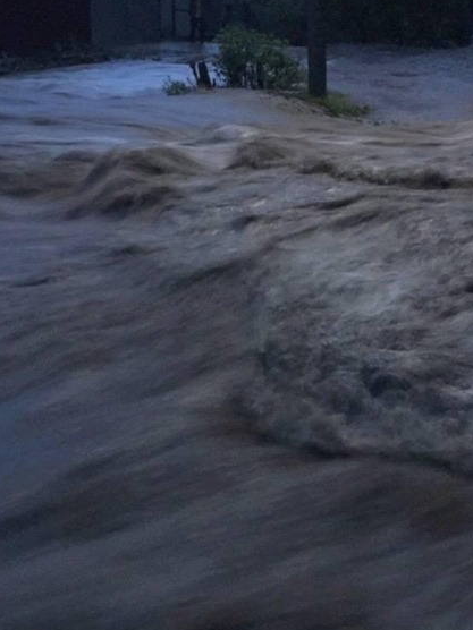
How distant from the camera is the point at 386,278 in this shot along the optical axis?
5.58m

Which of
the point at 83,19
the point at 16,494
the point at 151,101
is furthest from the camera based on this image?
the point at 83,19

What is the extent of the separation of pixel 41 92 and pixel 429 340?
11.6 metres

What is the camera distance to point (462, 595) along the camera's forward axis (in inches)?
127

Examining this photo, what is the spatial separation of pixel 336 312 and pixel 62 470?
1466 mm

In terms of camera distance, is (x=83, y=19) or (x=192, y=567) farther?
(x=83, y=19)

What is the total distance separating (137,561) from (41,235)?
165 inches

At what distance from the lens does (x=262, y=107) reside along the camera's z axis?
1374cm

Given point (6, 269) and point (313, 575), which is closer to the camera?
point (313, 575)

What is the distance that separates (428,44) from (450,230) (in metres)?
26.1

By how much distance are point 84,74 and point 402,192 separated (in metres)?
13.5

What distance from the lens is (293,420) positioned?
14.0 feet

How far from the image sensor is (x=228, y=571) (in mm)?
3414

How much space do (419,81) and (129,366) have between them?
17.4 m

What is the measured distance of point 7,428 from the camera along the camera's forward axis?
4.56 metres

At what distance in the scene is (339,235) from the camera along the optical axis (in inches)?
256

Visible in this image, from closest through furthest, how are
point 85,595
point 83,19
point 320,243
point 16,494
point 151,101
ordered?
point 85,595, point 16,494, point 320,243, point 151,101, point 83,19

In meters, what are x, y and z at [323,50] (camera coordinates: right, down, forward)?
(1.07, -3.26, 16.17)

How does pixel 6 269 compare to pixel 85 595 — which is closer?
pixel 85 595

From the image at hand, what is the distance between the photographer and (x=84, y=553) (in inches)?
142

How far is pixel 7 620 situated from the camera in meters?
3.24

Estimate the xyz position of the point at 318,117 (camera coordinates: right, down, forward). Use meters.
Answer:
(0.85, -2.06, 13.70)

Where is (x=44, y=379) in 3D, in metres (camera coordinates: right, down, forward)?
(-0.72, 0.24, 5.03)
